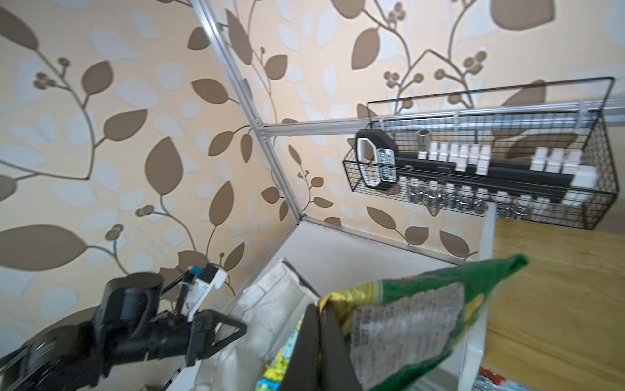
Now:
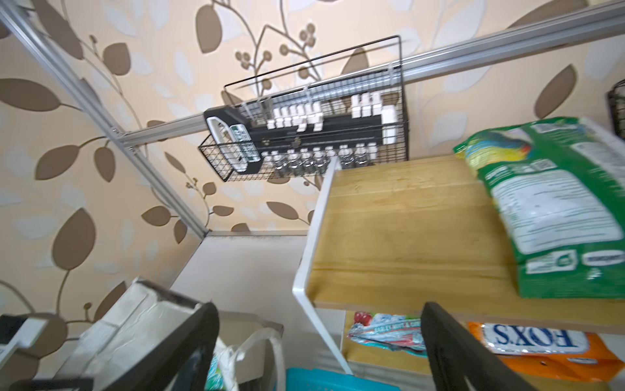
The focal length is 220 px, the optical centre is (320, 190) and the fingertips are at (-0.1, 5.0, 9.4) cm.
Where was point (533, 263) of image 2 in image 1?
out of view
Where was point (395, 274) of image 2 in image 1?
[593, 374]
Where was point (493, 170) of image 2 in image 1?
out of view
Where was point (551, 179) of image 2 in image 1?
out of view
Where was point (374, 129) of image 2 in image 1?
[559, 189]
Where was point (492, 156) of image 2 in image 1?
out of view
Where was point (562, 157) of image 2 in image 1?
out of view
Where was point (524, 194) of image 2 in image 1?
out of view
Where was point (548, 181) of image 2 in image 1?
out of view
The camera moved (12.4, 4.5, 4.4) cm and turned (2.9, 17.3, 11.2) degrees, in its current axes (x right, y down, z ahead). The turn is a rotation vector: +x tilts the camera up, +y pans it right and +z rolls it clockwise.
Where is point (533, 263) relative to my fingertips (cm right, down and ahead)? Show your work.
Match in image 1: out of view, so can't triangulate
Estimated depth ≈ 15.7 cm
Right of the camera ≈ 15.3 cm
Down from the camera ≈ 4.9 cm
Offset = (right, down, depth) - fingertips = (15.3, 4.9, 15.7) - (-0.1, 5.0, 9.4) = (15.4, -0.1, 6.3) cm
Between the fingers? no
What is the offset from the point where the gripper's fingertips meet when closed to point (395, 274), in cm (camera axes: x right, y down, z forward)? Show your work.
Match in image 1: (593, 374)
Lens distortion: small
Without the rotation = (593, 374) rotated by (-2.9, -17.3, -11.2) degrees = (494, 303)
Disparity in x = 494 - 395 = 99 px
Pixels from centre = 494 - 320 = 174 px
Depth = (focal length · move right - pixels from centre · move ahead) / disparity = (220 · 12.4 - 174 · 4.4) / 99 = (2728 - 765.6) / 99 = 1962.4 / 99 = 19.8 cm
Right of the camera ≈ 6.8 cm
Down from the camera ≈ 7.1 cm
Offset = (right, down, depth) - fingertips = (6.8, 7.1, 19.8) - (-0.1, 5.0, 9.4) = (6.9, 2.1, 10.4) cm
Between the fingers? no
